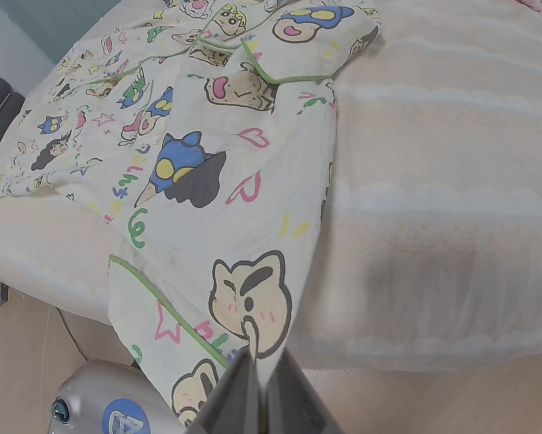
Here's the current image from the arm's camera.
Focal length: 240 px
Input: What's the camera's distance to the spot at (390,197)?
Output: 4.5 inches
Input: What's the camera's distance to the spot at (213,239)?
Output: 4.3 inches
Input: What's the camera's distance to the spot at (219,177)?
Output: 4.8 inches
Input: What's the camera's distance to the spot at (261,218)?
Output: 4.1 inches
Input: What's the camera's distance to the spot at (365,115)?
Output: 5.3 inches
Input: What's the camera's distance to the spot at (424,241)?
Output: 4.0 inches
